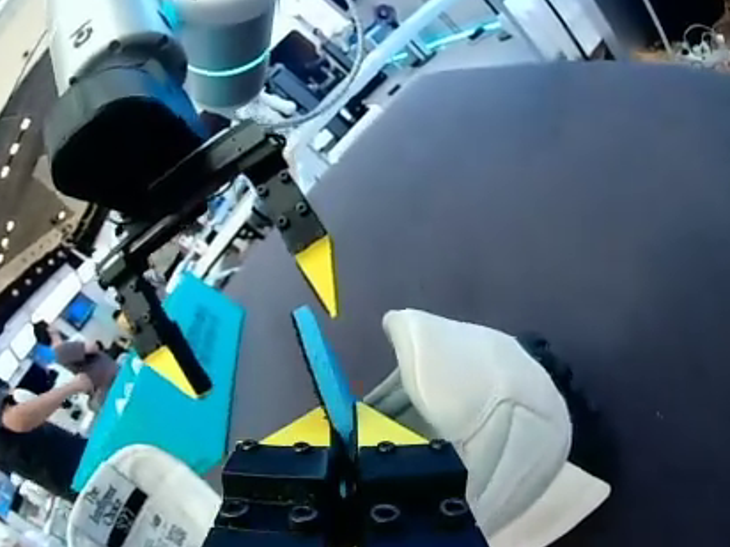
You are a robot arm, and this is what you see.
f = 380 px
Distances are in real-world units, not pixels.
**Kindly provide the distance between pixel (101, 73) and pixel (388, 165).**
51.5 centimeters.

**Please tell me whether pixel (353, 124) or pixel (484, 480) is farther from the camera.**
Pixel (353, 124).

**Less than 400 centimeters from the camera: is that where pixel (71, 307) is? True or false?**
False.

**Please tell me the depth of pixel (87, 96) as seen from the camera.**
11.3 centimeters.

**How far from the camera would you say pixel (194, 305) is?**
59.8 centimeters.

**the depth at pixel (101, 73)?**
12.0 centimeters.

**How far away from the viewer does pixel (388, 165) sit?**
60.2 centimeters.

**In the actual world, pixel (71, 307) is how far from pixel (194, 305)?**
706.2 centimeters.

